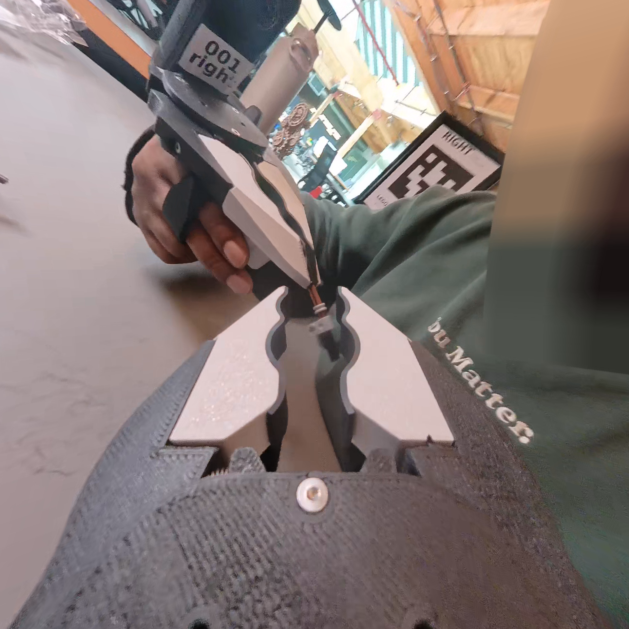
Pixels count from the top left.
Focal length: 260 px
### How far away does the small grey bush at (318, 326) sit from the point where this was shot? No need to be exact.
15 cm

### How far back from the lens is the framed marker sign at (432, 173)? No need to be exact.
68 cm

### How far does the camera sit from the thin brown axle at (315, 300)? No need to be exact.
15 cm

### Could you work out the distance between the thin brown axle at (315, 300) and the spot at (472, 90)? No need to be exact.
597 cm

### Depth comparison between the spot at (472, 90) and the spot at (442, 585): which is farther?
the spot at (472, 90)

### Quick one: the spot at (216, 148) nearer the lens than the spot at (482, 579)? Yes or no?
no

### Camera-to-spot at (324, 45) range? No need to be exact.
459 cm

### Can you tell if the spot at (524, 13) is more than 670 cm away from the camera? Yes or no?
no

